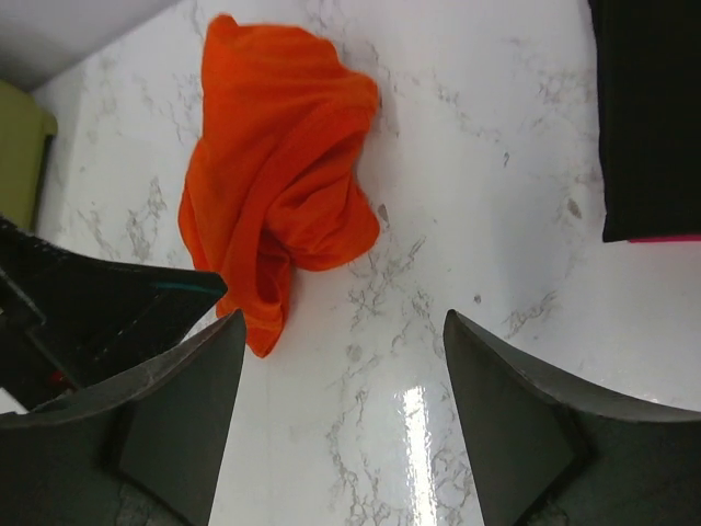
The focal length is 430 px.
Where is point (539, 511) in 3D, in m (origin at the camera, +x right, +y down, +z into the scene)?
(0.035, 0.046, 0.078)

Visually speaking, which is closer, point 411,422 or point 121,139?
point 411,422

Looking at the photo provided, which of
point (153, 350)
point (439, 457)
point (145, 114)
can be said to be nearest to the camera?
point (153, 350)

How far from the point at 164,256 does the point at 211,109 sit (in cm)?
19.7

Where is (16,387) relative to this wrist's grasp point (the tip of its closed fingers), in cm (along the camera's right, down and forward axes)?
(-13.2, 2.9, 2.2)

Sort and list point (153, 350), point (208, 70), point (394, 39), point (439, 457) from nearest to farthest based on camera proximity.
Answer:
point (153, 350) < point (439, 457) < point (208, 70) < point (394, 39)

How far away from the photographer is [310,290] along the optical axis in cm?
34.1

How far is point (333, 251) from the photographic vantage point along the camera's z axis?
0.316 m

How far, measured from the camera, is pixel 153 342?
19.8 cm

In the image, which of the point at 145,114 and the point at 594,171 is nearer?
the point at 594,171

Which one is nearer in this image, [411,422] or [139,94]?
[411,422]

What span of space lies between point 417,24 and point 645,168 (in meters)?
0.219

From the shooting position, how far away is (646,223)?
196mm

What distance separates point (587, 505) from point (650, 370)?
0.207 m

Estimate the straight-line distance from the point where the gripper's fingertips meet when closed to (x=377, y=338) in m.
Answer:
0.163

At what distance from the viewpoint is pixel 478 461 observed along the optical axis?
0.376ft

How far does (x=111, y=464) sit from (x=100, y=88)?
62.4cm

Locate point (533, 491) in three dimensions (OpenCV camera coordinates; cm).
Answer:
(3.5, 4.3, 7.9)

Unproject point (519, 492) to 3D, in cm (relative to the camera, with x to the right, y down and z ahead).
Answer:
(3.5, 4.6, 8.6)

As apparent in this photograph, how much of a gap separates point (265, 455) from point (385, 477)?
0.333 feet

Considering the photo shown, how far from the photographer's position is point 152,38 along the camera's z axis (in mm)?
517

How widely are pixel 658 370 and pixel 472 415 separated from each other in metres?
0.171

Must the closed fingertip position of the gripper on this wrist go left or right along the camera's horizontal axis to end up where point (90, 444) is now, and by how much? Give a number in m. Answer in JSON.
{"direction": "left", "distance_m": 0.036}

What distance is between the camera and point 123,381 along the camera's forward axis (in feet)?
0.290

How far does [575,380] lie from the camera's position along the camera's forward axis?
0.290ft

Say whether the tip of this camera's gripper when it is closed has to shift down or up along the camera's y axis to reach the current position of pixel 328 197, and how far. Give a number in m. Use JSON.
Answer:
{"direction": "up", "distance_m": 0.067}

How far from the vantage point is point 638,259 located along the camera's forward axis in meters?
0.240
